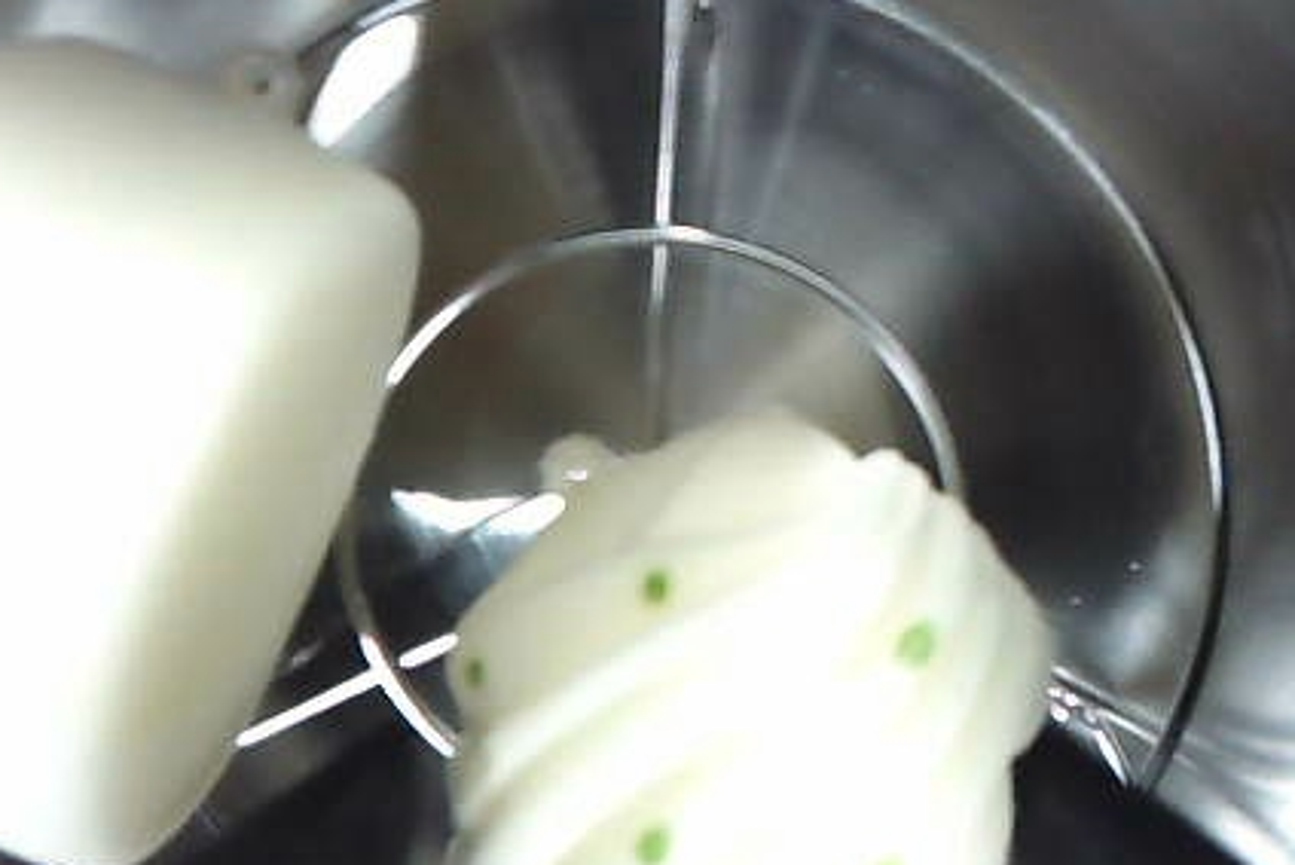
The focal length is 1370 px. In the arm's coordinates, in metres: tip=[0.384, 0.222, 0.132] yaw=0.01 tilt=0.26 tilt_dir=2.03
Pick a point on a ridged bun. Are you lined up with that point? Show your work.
Ridged bun: at (746, 759)
Spot straight below the gripper: (719, 764)
Gap right in the picture ≈ 0.004 m
Gap up in the picture ≈ 0.009 m
Picture right, in the arm's axes = (cos(yaw), sin(yaw)) = (cos(0.01), sin(0.01)) = (1.000, 0.010)
Picture up, in the arm's axes = (-sin(yaw), cos(yaw)) = (-0.010, 1.000)
Move = gap right × picture right + gap up × picture up = 0.004 × (1.000, 0.010) + 0.009 × (-0.010, 1.000) = (0.004, 0.009) m
Target = tip + move = (0.384, 0.222) + (0.004, 0.009) = (0.388, 0.231) m
Length of the move = √(0.004² + 0.009²) = 0.010 m
Lined up (within 0.02 m)? 0.010 < 0.02, so yes
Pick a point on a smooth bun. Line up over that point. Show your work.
Smooth bun: at (47, 453)
Spot straight below the gripper: (719, 764)
Gap right in the picture ≈ -0.040 m
Gap up in the picture ≈ 0.032 m
Picture right, in the arm's axes = (cos(yaw), sin(yaw)) = (cos(0.01), sin(0.01)) = (1.000, 0.010)
Picture up, in the arm's axes = (-sin(yaw), cos(yaw)) = (-0.010, 1.000)
Move = gap right × picture right + gap up × picture up = -0.040 × (1.000, 0.010) + 0.032 × (-0.010, 1.000) = (-0.040, 0.032) m
Target = tip + move = (0.384, 0.222) + (-0.040, 0.032) = (0.344, 0.254) m
Length of the move = √((-0.040)² + 0.032²) = 0.051 m
Lined up already (within 0.02 m)? 0.051 ≥ 0.02, so no
